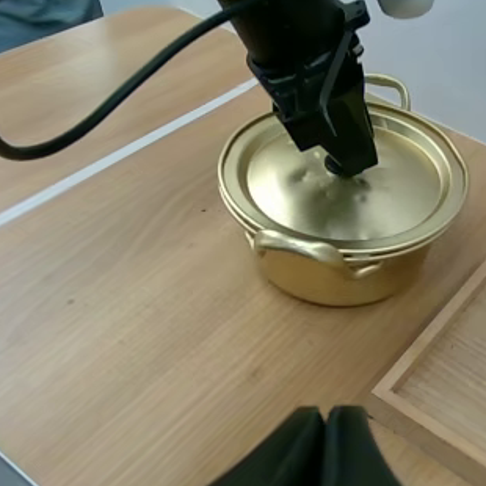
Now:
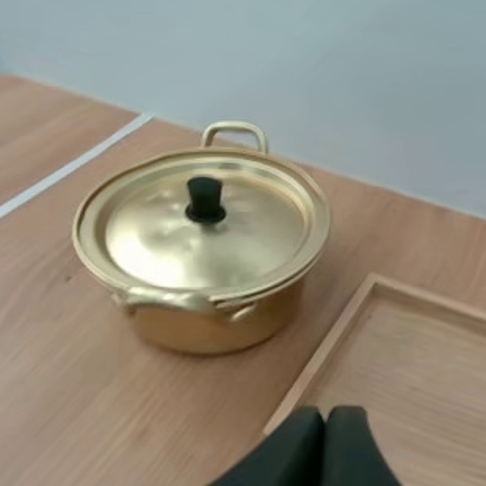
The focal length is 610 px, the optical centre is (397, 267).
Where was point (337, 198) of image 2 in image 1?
[471, 165]
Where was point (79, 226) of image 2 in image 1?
[224, 161]
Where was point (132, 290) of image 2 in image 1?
[266, 232]
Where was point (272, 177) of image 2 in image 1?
[413, 137]
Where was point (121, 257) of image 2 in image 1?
[259, 198]
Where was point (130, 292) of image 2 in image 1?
[264, 234]
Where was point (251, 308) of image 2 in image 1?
[377, 266]
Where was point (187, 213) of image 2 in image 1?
[326, 163]
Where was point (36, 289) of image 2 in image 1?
[175, 216]
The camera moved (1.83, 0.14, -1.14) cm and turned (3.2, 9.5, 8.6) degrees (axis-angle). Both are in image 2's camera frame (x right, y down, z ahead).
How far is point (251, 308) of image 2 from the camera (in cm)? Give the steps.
In image 1: (377, 266)
Lens distortion: small
Corrected for the turn = (377, 266) rotated by (-3.2, -9.5, -8.6) degrees = (277, 311)
Parallax in x = 277 − 251 = 26 px
Pixels from centre = 277 − 397 = -120 px
Depth = (focal length × move right − pixels from centre × move ahead) / parallax = (610 × 1.83 − (-120) × (-1.14)) / 26 = (1116.3 − 136.8) / 26 = 979.5 / 26 = 37.7 cm
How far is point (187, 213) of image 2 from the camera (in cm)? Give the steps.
In image 1: (326, 163)
Lens distortion: small
Corrected for the turn = (326, 163) rotated by (-3.2, -9.5, -8.6) degrees = (209, 214)
Parallax in x = 209 − 187 = 22 px
Pixels from centre = 209 − 397 = -188 px
Depth = (focal length × move right − pixels from centre × move ahead) / parallax = (610 × 1.83 − (-188) × (-1.14)) / 22 = (1116.3 − 214.32) / 22 = 901.98 / 22 = 41.0 cm
